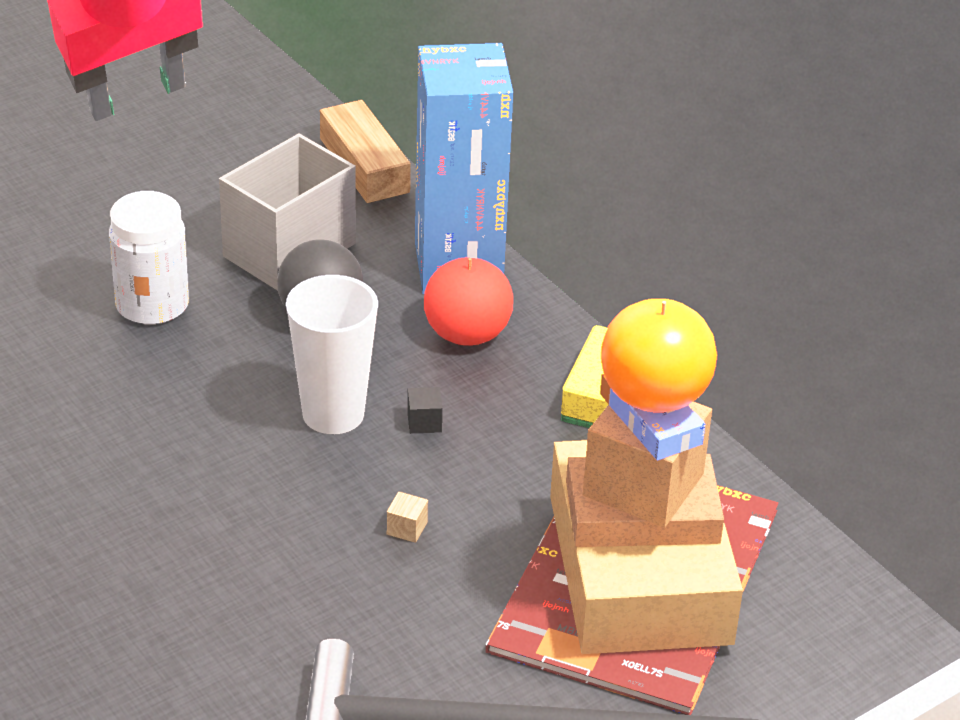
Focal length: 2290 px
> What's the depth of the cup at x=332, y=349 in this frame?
1.72 metres
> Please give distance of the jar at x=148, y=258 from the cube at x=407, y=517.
0.32 metres
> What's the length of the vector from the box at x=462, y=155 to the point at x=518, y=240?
1.67 metres
